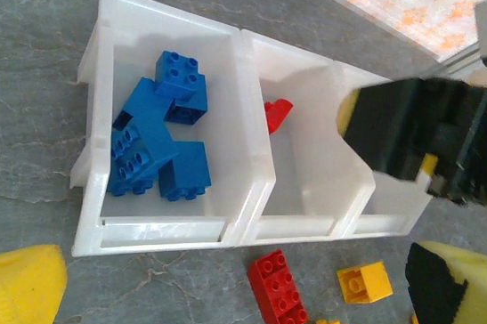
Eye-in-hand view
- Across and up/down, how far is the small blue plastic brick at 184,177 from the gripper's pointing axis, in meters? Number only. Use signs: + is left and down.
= [+0.038, +0.079]
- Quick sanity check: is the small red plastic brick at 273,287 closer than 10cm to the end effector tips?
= no
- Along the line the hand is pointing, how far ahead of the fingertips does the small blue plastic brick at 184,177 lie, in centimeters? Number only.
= 16.0
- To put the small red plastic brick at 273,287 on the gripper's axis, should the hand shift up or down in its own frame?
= down
